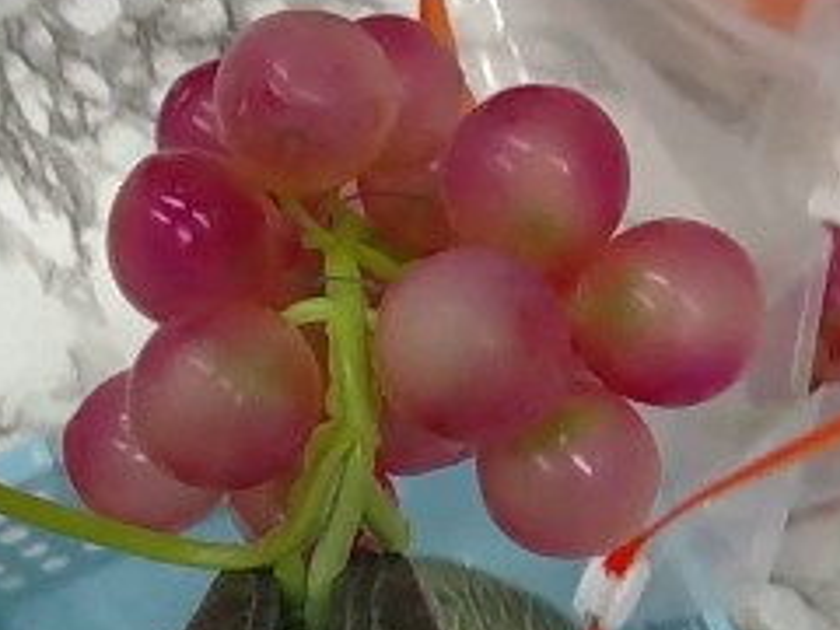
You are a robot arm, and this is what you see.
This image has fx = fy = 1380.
Q1. Tell me the width of the grape @ column 411, row 292 in the real world. (Unit: cm)
A1. 1.9cm

Q2. What's the range from the camera to the grape @ column 411, row 292? (Unit: cm)
A2. Approximately 14.0cm.

